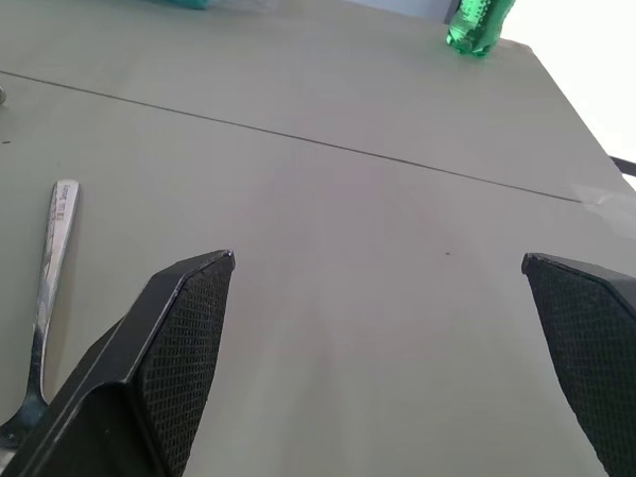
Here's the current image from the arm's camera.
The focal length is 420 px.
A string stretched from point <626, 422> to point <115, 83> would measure 0.345 m.
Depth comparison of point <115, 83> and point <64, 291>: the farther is point <115, 83>.
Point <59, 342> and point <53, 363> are 0.009 m apart.
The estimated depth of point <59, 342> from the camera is 0.156 m.
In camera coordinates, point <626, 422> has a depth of 0.068 m.
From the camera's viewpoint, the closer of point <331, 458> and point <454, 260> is point <331, 458>.
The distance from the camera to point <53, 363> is 0.150 m.
